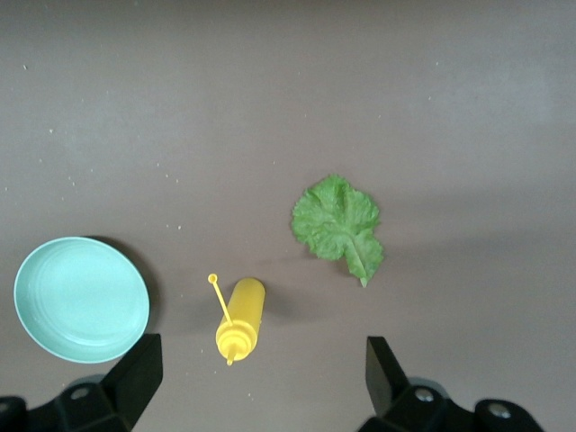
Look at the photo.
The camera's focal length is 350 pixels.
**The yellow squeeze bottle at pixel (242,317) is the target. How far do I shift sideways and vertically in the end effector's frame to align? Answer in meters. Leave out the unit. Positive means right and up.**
[-0.04, -0.09]

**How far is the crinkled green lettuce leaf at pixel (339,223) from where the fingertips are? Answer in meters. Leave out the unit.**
0.35

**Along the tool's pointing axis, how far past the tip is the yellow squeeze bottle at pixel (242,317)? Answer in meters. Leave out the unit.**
0.24

